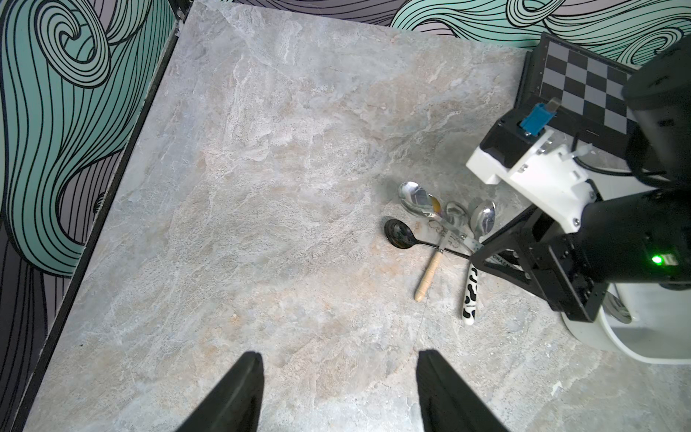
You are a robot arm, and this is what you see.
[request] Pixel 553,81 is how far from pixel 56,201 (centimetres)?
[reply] roughly 81.3 centimeters
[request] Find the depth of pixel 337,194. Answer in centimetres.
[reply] About 38.3 centimeters from the camera.
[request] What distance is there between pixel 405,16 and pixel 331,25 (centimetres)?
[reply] I'd say 15.8 centimeters.
